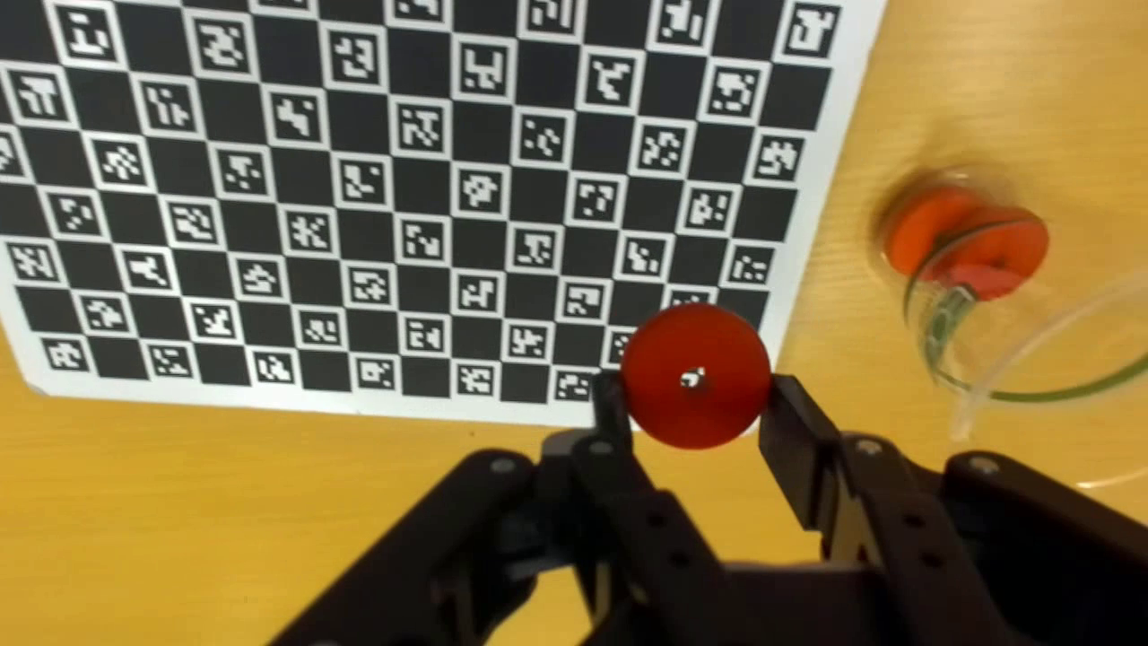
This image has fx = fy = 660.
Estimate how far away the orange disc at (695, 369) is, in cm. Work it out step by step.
True size ≈ 3.5 cm
Opposite edges: (680, 305), (713, 446)
Apparent size = √((713 - 680)² + (446 - 305)²) = 145 px
Distance from the camera = focal length · true size / apparent size = 660 · 3.5 / 145 = 15.9 cm
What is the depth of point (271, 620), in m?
0.40
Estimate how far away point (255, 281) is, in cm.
24.4
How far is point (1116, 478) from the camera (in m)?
0.33
